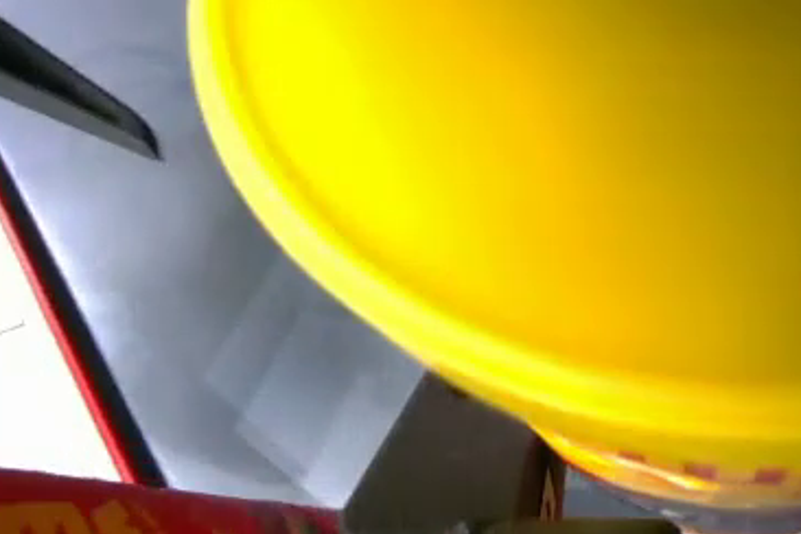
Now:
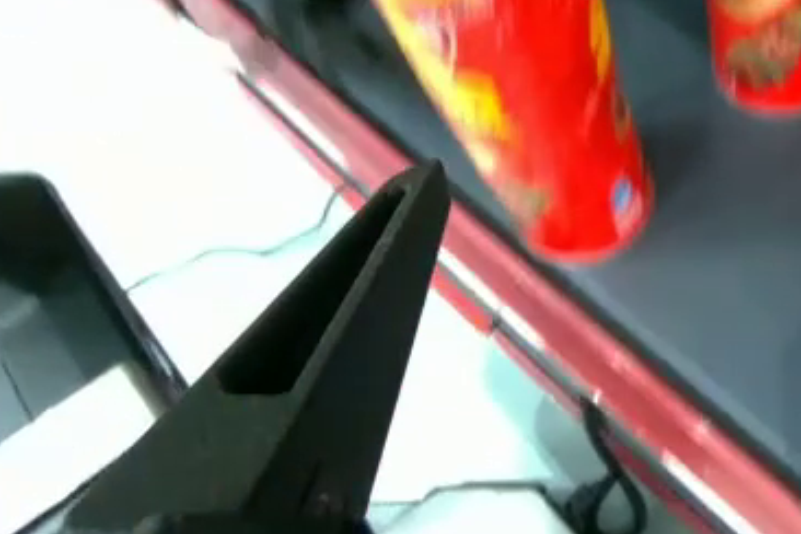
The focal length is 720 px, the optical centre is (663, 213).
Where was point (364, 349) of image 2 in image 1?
on the gripper
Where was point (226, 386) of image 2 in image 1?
on the gripper
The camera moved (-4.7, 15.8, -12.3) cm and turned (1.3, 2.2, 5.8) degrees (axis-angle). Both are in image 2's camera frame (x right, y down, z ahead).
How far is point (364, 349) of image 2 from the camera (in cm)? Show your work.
Same point in image 1: it moves with the camera, so can't triangulate
Depth by eye: about 8.8 cm
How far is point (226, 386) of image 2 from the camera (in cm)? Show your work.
Same point in image 1: it moves with the camera, so can't triangulate
Depth by eye: about 7.5 cm
